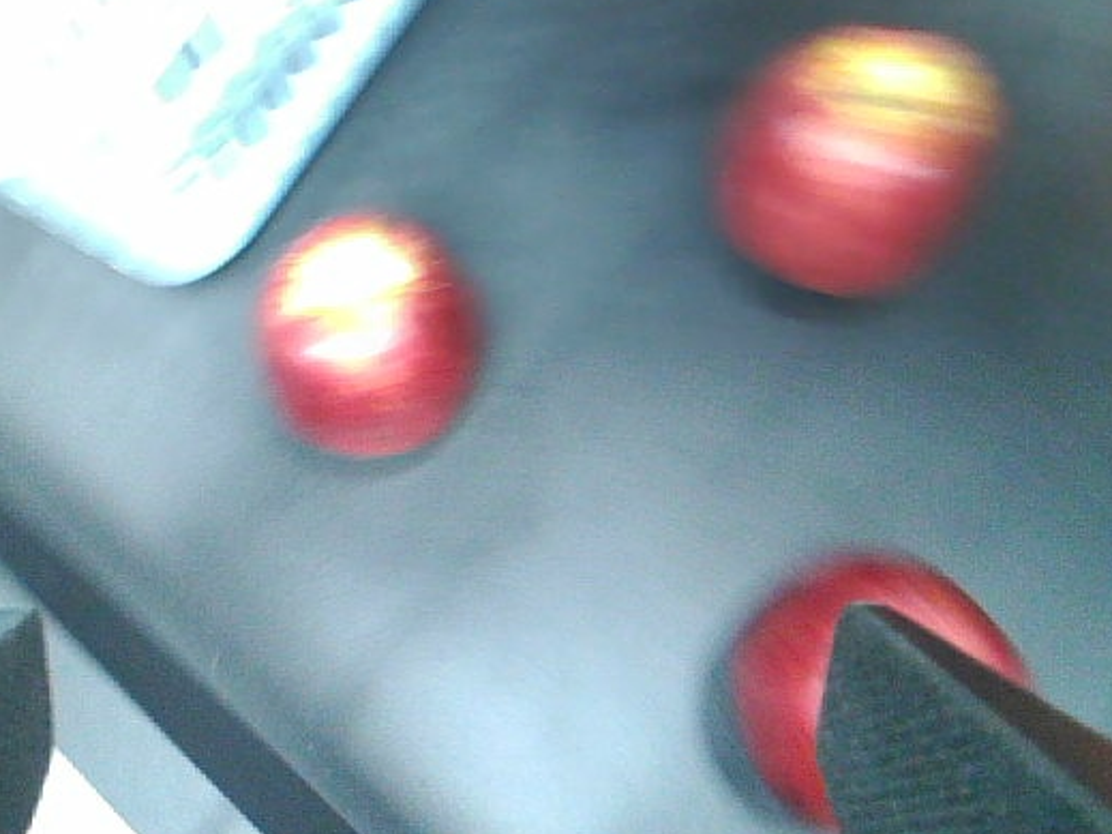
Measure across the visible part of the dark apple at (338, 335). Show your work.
True size ≈ 6.6 cm
Edges: (260, 335), (478, 335)
Size in the image = 478 − 260 = 218 px
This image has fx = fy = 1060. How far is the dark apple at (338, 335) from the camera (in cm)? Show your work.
Depth = focal length × true size ÷ size in the image = 1060 × 6.6 ÷ 218 = 32.1 cm
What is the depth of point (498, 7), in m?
0.41
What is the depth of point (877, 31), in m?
0.40
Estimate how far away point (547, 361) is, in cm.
37.5
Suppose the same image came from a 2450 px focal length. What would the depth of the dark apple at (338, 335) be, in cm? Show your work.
Depth = focal length × true size ÷ size in the image = 2450 × 6.6 ÷ 218 = 74.2 cm
